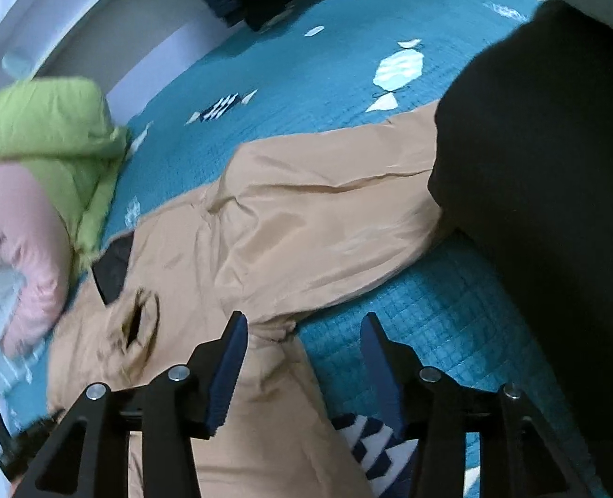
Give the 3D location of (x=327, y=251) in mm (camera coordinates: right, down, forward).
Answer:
(14, 2, 194)

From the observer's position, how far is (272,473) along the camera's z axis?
0.15 metres

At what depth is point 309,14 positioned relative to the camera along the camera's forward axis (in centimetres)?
54.5

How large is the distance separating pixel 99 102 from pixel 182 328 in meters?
0.60

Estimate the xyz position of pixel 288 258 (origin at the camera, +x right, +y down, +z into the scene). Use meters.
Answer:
(-0.012, 0.007, 0.205)

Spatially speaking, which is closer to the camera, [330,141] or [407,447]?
[407,447]

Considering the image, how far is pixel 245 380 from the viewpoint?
0.18 metres

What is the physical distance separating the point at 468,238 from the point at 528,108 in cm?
13.7

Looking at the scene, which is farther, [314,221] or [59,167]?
[59,167]

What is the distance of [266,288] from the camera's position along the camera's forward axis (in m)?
0.20

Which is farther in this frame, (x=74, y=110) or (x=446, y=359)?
(x=74, y=110)

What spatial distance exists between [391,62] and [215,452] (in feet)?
1.56

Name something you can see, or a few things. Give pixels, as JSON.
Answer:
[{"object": "black garment", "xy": [560, 203]}]

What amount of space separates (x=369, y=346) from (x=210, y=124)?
473 millimetres

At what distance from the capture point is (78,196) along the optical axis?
44.0 centimetres

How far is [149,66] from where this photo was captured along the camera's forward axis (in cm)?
68.5

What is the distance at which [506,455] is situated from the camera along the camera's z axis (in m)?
0.04

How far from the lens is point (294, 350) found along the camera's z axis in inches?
7.97
